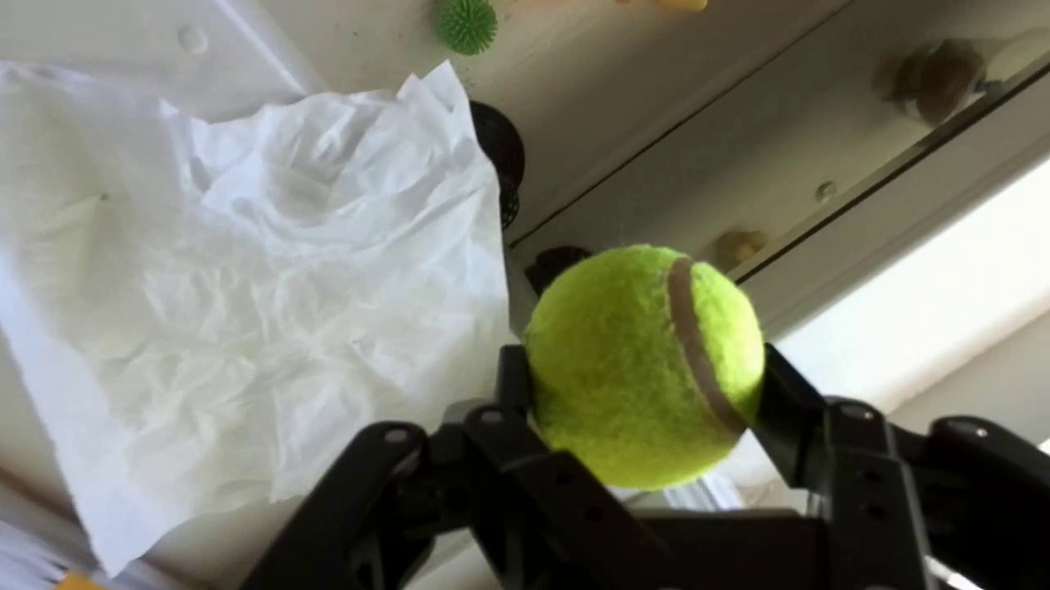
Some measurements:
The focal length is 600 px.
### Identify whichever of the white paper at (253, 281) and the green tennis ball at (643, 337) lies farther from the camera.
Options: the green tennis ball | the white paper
the white paper

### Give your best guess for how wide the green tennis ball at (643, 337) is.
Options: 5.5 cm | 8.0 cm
5.5 cm

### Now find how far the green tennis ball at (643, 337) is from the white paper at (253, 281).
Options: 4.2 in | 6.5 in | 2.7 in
6.5 in

